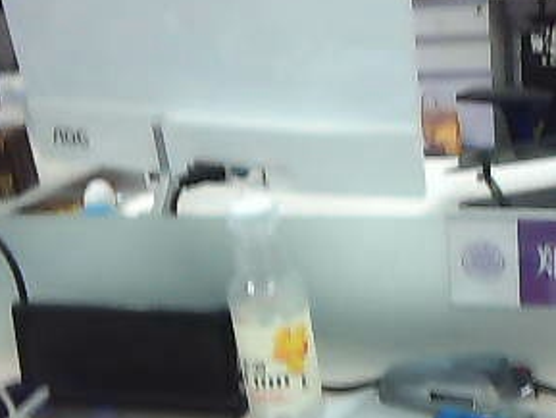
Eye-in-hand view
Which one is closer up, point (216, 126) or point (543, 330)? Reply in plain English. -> The nearer one is point (543, 330).
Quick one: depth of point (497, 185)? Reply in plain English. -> Point (497, 185) sits about 104.5 cm away.
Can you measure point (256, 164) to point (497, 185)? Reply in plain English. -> roughly 30.3 cm
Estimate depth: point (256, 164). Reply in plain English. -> Roughly 95.4 cm.
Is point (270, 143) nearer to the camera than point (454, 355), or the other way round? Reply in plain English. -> It's point (454, 355).
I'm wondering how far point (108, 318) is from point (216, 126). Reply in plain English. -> ~24.7 cm
